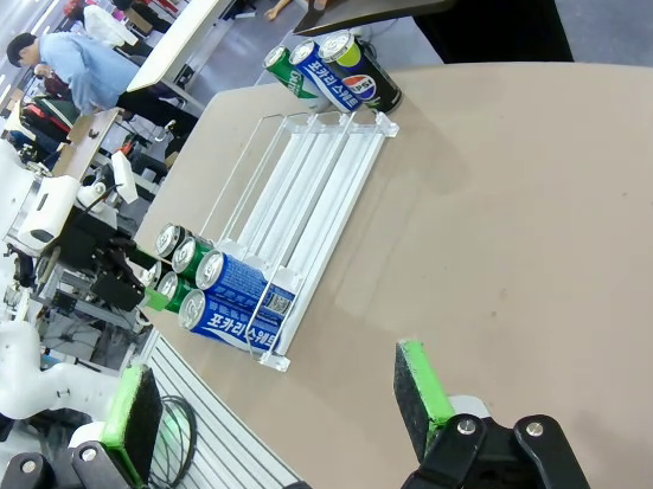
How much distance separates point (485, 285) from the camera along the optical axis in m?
0.426

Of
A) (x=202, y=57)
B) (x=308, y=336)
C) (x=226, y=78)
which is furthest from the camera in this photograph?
(x=202, y=57)

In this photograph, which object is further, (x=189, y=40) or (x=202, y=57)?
(x=202, y=57)

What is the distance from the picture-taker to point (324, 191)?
64.3 cm

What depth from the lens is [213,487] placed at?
734 millimetres

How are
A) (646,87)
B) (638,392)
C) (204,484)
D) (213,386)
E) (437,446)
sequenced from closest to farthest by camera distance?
(437,446) < (638,392) < (646,87) < (213,386) < (204,484)

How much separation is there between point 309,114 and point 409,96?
0.718ft

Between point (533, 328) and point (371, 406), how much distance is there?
193 millimetres

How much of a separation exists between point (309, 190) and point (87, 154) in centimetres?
204.7

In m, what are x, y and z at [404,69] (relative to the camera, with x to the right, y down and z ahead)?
(0.130, -0.287, 0.660)

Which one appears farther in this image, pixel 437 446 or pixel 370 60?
pixel 370 60

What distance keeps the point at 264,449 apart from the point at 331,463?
0.976 feet

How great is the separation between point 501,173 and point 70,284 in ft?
9.468

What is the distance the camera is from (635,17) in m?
1.273

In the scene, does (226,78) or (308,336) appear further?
(226,78)

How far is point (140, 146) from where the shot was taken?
11.393 ft

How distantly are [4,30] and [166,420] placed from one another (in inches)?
194.74

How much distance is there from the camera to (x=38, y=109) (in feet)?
10.457

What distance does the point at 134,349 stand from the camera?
2.646m

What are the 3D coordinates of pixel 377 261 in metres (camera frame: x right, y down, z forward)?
(0.063, 0.020, 0.531)

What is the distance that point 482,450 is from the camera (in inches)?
3.65

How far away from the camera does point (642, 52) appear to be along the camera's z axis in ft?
3.985

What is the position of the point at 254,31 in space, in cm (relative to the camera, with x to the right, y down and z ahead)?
(-68.6, -207.6, 380.7)
